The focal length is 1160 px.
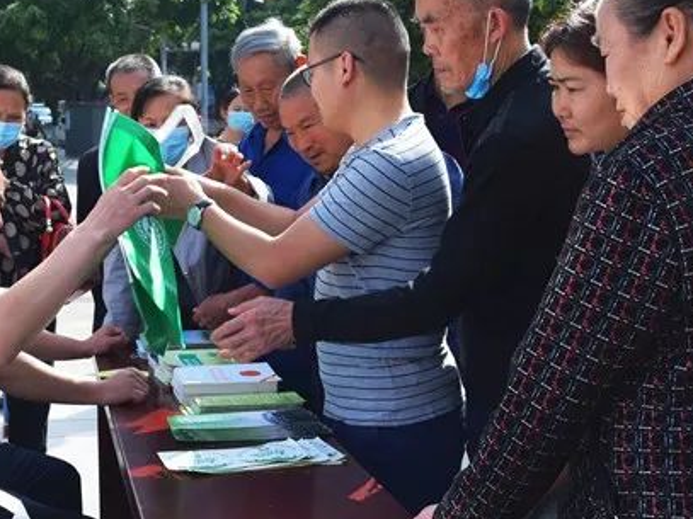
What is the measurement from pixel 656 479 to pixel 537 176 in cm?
88

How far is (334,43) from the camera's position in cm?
263

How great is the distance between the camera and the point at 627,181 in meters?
1.45

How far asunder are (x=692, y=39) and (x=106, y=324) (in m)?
2.46

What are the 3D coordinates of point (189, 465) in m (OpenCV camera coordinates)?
(-0.29, 0.38, 2.13)

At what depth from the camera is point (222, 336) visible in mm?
2459

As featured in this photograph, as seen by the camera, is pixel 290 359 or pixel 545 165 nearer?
pixel 545 165

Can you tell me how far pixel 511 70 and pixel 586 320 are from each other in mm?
1393

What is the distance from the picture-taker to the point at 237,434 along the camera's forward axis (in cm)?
241

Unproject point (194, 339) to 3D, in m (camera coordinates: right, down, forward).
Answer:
(-0.45, 0.24, 3.45)

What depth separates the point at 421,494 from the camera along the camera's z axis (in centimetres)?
256

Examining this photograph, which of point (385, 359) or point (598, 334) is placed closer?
point (598, 334)

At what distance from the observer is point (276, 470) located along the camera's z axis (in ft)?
7.11

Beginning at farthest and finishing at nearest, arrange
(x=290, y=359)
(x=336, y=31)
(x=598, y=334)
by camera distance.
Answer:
(x=290, y=359)
(x=336, y=31)
(x=598, y=334)

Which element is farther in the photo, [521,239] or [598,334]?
[521,239]

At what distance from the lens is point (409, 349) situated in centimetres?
255

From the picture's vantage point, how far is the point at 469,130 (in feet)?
10.2

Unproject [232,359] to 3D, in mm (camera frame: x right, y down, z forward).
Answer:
(-280, 247, 2823)

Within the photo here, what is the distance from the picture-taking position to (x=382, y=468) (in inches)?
100

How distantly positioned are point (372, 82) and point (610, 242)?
4.10 feet

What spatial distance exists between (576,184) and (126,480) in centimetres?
105

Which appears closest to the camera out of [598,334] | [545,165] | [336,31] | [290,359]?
[598,334]

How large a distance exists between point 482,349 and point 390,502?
567 millimetres
